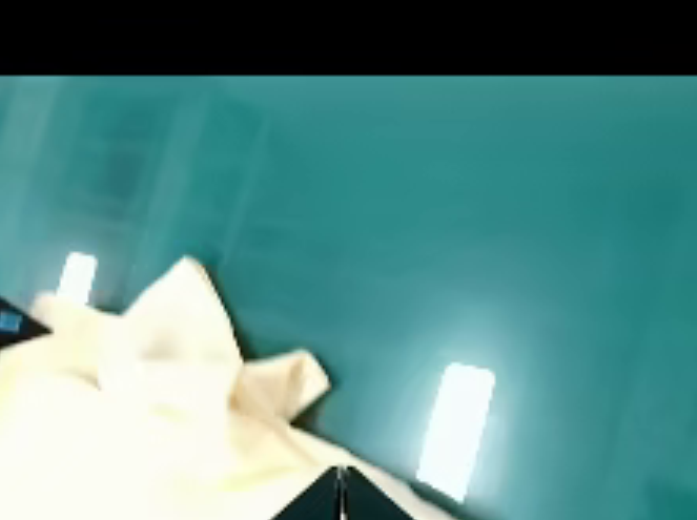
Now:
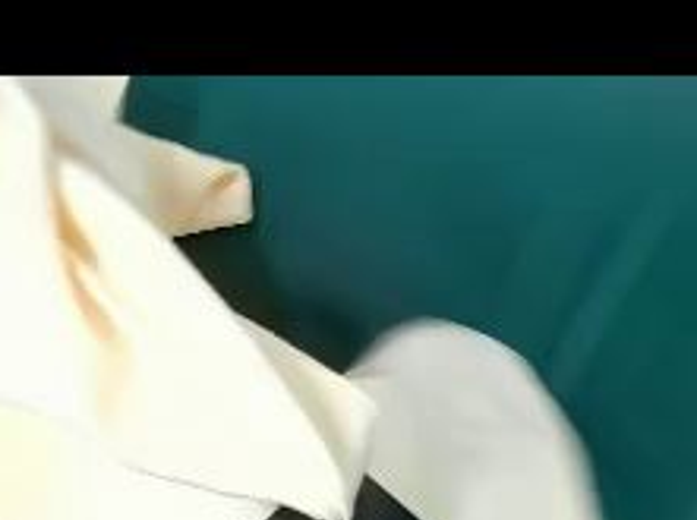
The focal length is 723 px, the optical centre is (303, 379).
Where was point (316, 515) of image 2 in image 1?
moved
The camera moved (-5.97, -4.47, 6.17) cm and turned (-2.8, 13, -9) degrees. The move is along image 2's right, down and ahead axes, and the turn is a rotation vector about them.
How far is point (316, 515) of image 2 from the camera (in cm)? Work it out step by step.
In image 1: it moved, so can't triangulate
Depth by eye ≈ 13.5 cm
